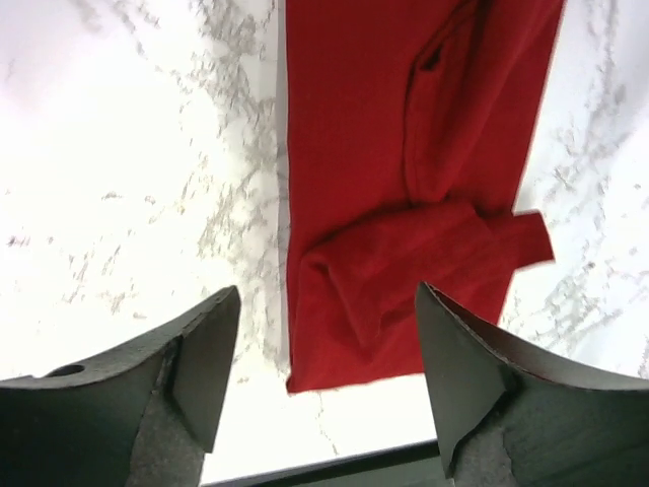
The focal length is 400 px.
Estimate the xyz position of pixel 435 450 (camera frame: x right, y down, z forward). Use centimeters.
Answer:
(12.7, 24.8, 47.6)

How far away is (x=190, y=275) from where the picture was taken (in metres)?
0.274

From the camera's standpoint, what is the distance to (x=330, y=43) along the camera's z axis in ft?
0.690

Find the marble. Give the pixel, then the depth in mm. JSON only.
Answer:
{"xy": [243, 264], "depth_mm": 281}

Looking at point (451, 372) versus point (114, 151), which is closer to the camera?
point (451, 372)

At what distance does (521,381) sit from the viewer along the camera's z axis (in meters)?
0.066

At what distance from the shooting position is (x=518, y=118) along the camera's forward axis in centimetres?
26.8

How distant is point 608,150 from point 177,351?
358mm

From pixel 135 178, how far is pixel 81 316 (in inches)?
4.29

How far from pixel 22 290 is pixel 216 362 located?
209 millimetres

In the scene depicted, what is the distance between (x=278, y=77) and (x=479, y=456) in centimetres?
21.1

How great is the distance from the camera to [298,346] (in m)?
0.300

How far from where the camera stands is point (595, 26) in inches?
10.31

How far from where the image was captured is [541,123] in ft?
0.942

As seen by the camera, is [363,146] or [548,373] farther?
[363,146]

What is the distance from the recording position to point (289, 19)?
20.4cm

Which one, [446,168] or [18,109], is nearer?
[18,109]

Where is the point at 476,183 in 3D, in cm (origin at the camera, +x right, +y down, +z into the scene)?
(10.4, -4.4, 28.3)
